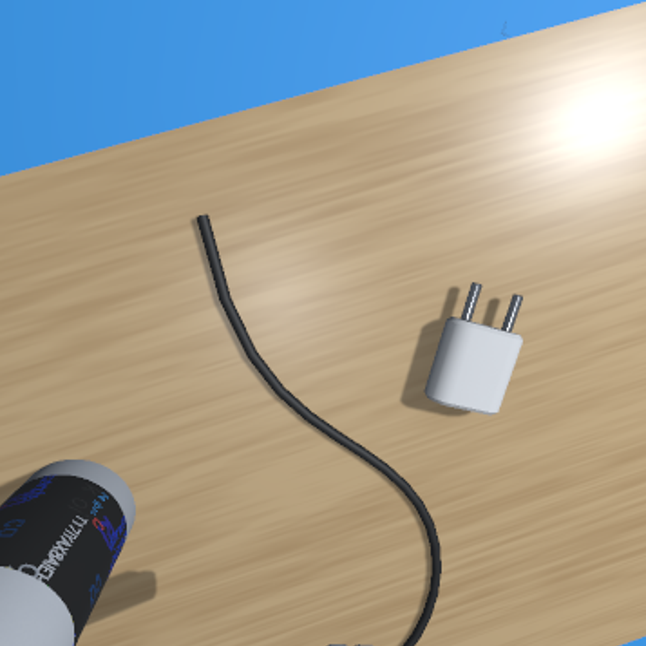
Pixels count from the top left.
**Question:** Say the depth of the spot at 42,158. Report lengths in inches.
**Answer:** Its depth is about 7.6 inches.

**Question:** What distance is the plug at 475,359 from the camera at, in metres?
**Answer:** About 0.202 metres.

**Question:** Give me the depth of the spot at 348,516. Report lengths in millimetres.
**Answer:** Maybe 225 millimetres.

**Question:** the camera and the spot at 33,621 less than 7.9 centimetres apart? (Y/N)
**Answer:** N

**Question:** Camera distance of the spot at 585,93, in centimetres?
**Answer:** The camera is 21.0 centimetres from the spot at 585,93.

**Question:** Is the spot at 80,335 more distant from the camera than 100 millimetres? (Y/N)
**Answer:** Y

